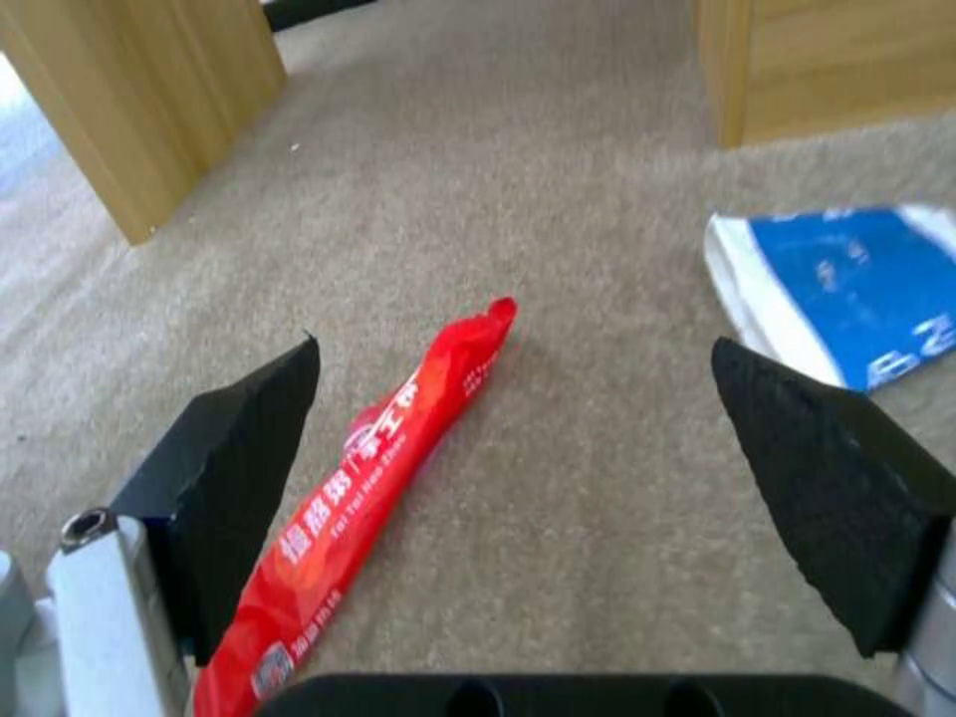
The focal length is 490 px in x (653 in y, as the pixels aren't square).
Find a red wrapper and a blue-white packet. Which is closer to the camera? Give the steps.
Red wrapper: pixel (398, 449), depth ≈ 29.6 cm
Blue-white packet: pixel (856, 289), depth ≈ 26.2 cm
Comparison: 26.2 < 29.6
Closer: blue-white packet
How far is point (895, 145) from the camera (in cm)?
36.3
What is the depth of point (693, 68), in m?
0.520
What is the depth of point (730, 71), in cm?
38.8
